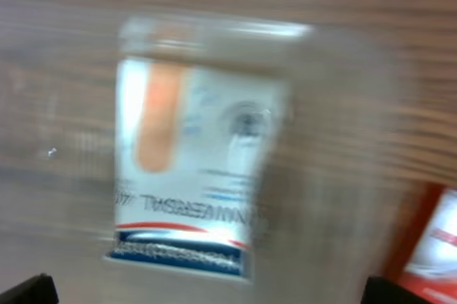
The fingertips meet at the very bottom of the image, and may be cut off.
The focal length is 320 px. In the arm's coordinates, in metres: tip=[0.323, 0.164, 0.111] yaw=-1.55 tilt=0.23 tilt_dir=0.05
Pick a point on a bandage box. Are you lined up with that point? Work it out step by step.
Bandage box: at (187, 168)
Where the gripper would land: (205, 217)
Offset right in the picture ≈ -0.009 m
Offset up in the picture ≈ 0.024 m
Picture right, in the arm's axes = (cos(yaw), sin(yaw)) = (cos(-1.55), sin(-1.55)) = (0.021, -1.000)
Picture up, in the arm's axes = (-sin(yaw), cos(yaw)) = (1.000, 0.021)
Move = offset right · picture right + offset up · picture up = -0.009 · (0.021, -1.000) + 0.024 · (1.000, 0.021) = (0.024, 0.010) m
Goal = tip + move = (0.323, 0.164) + (0.024, 0.010) = (0.347, 0.174) m
Length of the move = √(0.024² + 0.010²) = 0.026 m
Lined up (within 0.02 m)? 0.026 ≥ 0.02, so no
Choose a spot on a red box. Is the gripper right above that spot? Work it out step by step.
Red box: at (455, 257)
Where the gripper would land: (205, 217)
Offset right in the picture ≈ 0.141 m
Offset up in the picture ≈ -0.027 m
Picture right, in the arm's axes = (cos(yaw), sin(yaw)) = (cos(-1.55), sin(-1.55)) = (0.021, -1.000)
Picture up, in the arm's axes = (-sin(yaw), cos(yaw)) = (1.000, 0.021)
Move = offset right · picture right + offset up · picture up = 0.141 · (0.021, -1.000) + (-0.027) · (1.000, 0.021) = (-0.024, -0.142) m
Goal = tip + move = (0.323, 0.164) + (-0.024, -0.142) = (0.299, 0.022) m
Length of the move = √((-0.024)² + (-0.142)²) = 0.144 m
Lined up (within 0.02 m)? 0.144 ≥ 0.02, so no
